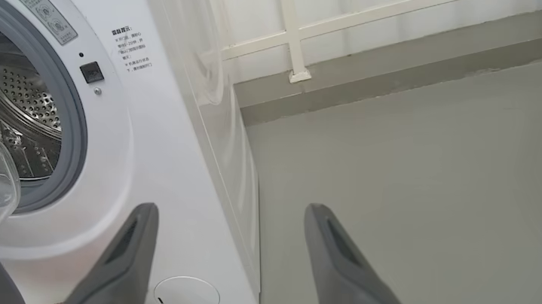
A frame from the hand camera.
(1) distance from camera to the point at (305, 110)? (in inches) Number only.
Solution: 44.8
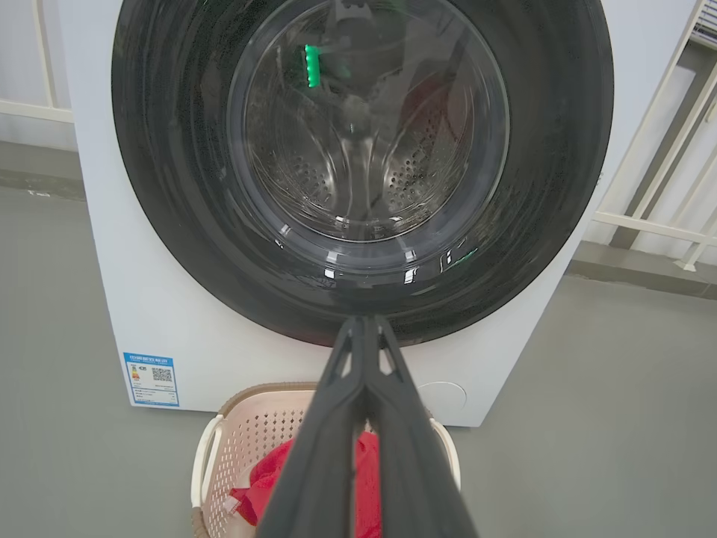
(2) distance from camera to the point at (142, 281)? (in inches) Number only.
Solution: 16.6
